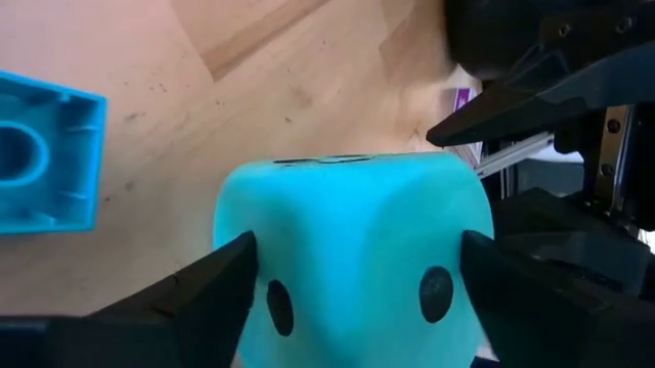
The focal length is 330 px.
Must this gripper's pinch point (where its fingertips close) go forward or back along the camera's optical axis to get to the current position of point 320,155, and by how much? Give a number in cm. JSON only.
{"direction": "forward", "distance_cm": 7.9}

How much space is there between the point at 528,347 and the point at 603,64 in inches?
4.38

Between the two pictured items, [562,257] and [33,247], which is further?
[562,257]

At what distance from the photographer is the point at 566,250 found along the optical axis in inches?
5.42

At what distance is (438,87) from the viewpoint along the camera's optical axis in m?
0.35

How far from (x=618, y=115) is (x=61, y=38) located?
0.19m

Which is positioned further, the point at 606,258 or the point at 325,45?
the point at 325,45

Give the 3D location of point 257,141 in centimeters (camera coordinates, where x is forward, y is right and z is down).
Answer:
(14.7, -3.2, -2.0)

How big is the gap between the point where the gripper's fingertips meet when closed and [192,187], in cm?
6.5

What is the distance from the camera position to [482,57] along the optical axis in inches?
13.64

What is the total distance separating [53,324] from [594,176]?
0.615 ft

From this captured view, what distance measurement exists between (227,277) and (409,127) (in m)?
0.25

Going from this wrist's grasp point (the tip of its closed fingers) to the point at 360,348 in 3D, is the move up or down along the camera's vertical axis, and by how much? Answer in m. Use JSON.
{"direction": "down", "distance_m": 0.019}

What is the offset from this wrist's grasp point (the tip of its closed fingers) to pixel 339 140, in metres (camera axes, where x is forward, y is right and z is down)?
(0.093, -0.005, -0.047)

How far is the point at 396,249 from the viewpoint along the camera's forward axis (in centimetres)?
8.4

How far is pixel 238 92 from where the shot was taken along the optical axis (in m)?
0.14

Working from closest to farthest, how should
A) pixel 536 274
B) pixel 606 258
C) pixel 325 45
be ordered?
pixel 536 274, pixel 606 258, pixel 325 45

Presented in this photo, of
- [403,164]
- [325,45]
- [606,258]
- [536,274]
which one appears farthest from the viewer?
[325,45]

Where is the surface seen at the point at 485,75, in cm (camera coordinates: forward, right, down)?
(36.6, 17.3, -12.5)

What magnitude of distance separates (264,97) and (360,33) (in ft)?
0.33

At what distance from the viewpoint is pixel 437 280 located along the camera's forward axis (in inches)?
3.75

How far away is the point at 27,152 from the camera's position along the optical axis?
0.07 metres

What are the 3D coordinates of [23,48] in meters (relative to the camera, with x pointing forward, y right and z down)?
(0.081, -0.076, -0.034)

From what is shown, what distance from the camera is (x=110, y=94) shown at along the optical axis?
9.7cm

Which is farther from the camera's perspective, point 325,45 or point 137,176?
point 325,45

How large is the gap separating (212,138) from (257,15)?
0.06m

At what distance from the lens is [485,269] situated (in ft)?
0.29
